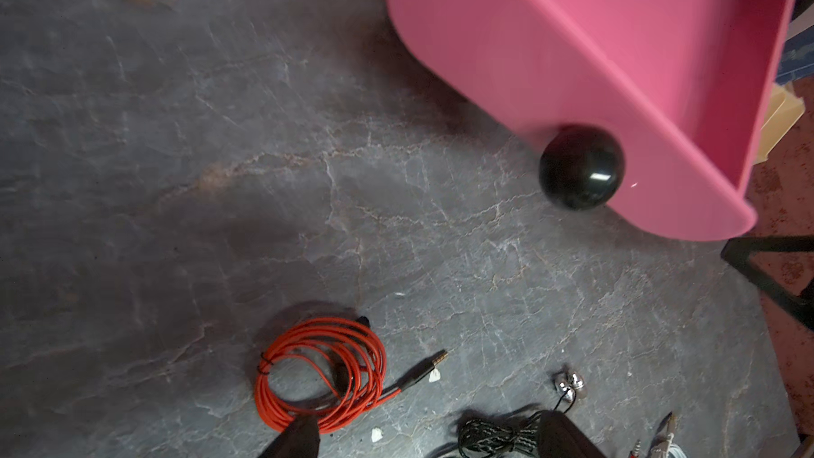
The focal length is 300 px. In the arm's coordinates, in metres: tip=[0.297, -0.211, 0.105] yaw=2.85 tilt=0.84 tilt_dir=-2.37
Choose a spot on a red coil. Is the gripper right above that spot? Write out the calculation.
Red coil: at (323, 376)
Spot straight below the gripper: (358, 388)
Offset right in the picture: about -0.017 m
Offset up in the picture: about 0.005 m
Picture right, in the arm's axes = (cos(yaw), sin(yaw)) = (cos(2.85), sin(2.85)) = (-0.958, 0.287)
Picture up, in the arm's axes = (-sin(yaw), cos(yaw)) = (-0.287, -0.958)
Move = offset right * picture right + offset up * picture up = -0.017 * (-0.958, 0.287) + 0.005 * (-0.287, -0.958) = (0.015, -0.010) m
Goal = tip + move = (0.297, -0.211) + (0.015, -0.010) = (0.312, -0.221) m
Length of the move = sqrt(0.015^2 + (-0.010)^2) = 0.018 m
Lined up (within 0.02 m)? 0.018 < 0.02, so yes
